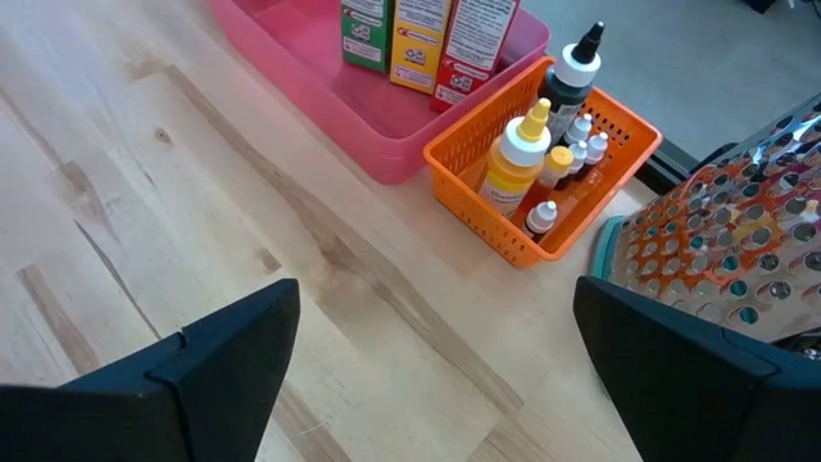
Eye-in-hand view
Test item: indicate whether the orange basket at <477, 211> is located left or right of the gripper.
right
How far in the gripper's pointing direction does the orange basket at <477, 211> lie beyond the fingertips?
17.6cm
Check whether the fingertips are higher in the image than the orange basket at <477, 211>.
no
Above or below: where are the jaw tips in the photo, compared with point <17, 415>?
above
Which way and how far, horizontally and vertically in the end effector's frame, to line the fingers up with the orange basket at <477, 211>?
right: 3.6cm, down: 3.3cm
